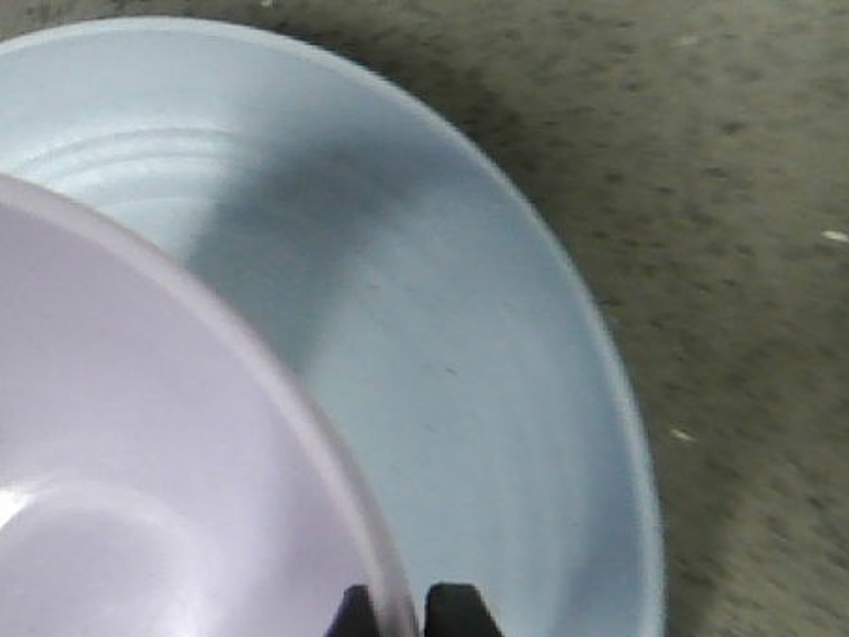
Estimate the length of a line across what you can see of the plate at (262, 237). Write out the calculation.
Physical size ≈ 17.2 cm
Edges: (8, 42), (660, 544)
Size in pixels = sqrt((660 - 8)^2 + (544 - 42)^2) = 823 px
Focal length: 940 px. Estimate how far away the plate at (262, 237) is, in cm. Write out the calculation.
Depth = focal length * physical size / size in pixels = 940 * 17.2 / 823 = 19.6 cm
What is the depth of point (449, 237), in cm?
18.9
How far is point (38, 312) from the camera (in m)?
0.142
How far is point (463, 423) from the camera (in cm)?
19.5
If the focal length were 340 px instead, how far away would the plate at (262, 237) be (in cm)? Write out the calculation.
Depth = focal length * physical size / size in pixels = 340 * 17.2 / 823 = 7.1 cm
